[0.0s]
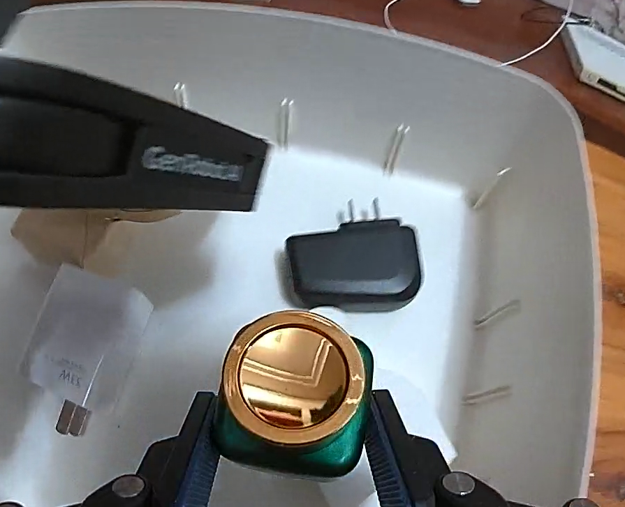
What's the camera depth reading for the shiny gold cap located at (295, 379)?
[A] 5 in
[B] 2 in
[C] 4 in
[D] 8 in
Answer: C
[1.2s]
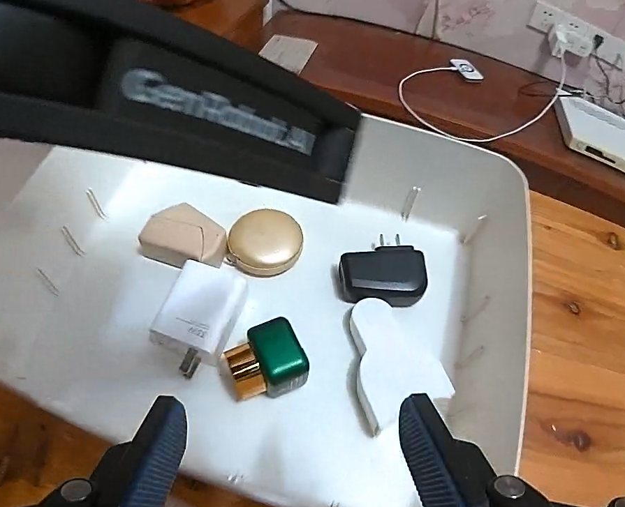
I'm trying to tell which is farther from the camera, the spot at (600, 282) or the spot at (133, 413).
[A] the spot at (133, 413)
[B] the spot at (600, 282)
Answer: B
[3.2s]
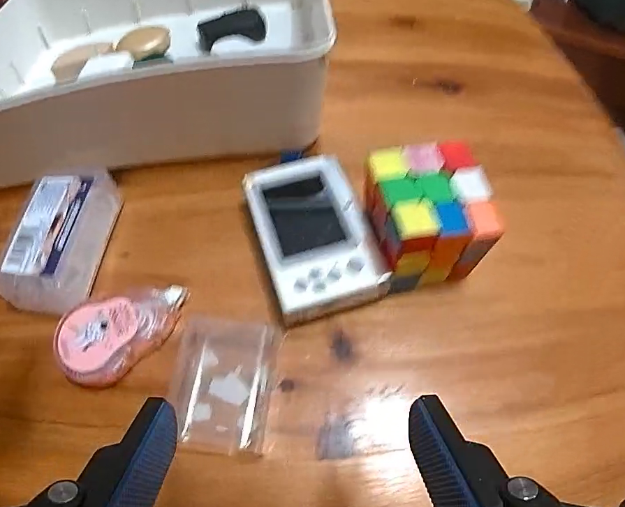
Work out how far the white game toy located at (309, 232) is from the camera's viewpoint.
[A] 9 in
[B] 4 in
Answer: A
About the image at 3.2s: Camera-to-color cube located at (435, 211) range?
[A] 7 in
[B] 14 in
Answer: A
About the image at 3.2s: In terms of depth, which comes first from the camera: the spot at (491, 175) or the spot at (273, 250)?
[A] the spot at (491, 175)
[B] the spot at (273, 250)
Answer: B
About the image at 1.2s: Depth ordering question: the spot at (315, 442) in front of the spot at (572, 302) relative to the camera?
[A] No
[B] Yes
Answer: B
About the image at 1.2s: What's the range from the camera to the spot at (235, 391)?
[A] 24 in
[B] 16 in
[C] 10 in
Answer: C
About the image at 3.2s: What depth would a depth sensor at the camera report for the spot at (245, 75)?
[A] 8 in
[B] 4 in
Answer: A
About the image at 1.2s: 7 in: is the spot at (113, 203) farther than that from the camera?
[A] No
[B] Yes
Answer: B
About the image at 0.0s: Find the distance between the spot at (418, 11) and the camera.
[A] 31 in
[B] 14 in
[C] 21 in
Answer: A
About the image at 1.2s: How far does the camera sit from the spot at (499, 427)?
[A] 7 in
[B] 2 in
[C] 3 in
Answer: A
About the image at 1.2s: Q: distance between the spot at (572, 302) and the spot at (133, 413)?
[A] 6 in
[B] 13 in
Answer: B
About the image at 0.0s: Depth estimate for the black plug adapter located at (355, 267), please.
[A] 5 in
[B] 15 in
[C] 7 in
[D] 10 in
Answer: C
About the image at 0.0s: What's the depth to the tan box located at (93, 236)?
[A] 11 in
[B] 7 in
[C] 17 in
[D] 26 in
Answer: B
